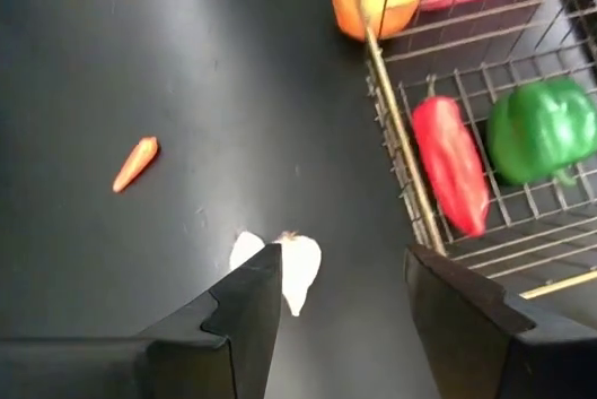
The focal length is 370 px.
* **gap fingertips the green pepper at pixel (543, 128):** 24.2 cm
* **depth to the red pepper at pixel (450, 162):** 31.0 cm
* **the red pepper at pixel (450, 162) sideways correction:** 10.1 cm right
